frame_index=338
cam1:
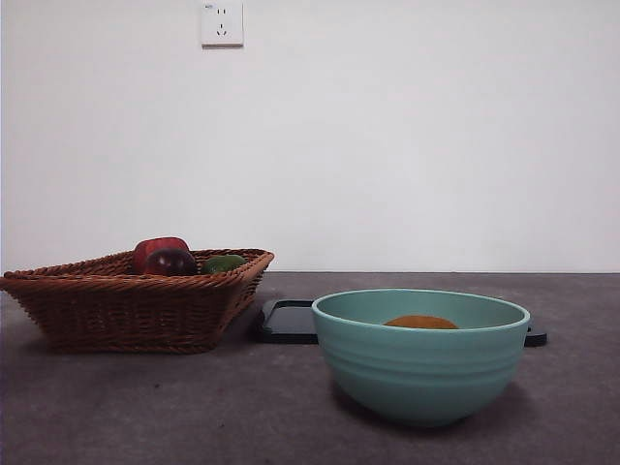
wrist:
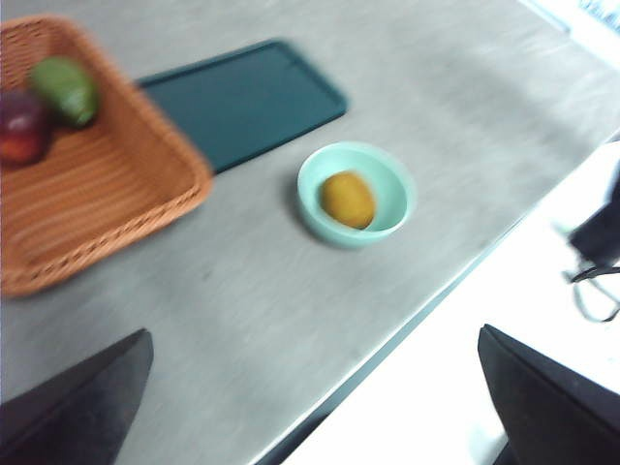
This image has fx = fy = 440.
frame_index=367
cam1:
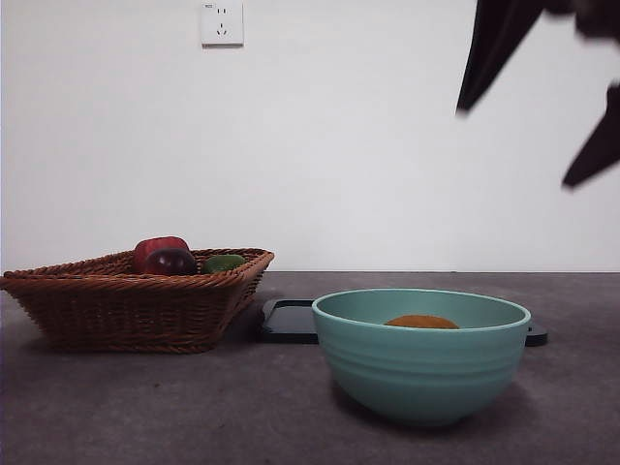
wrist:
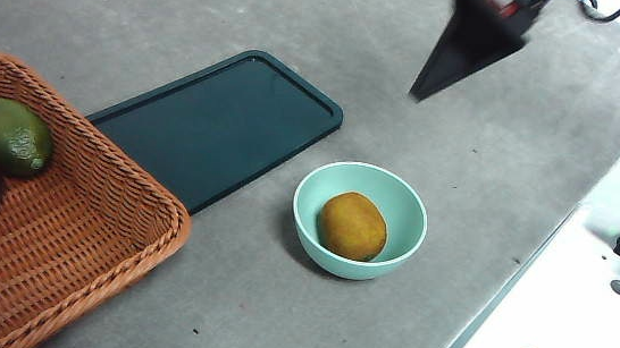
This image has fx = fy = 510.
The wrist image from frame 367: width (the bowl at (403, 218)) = 118 millimeters
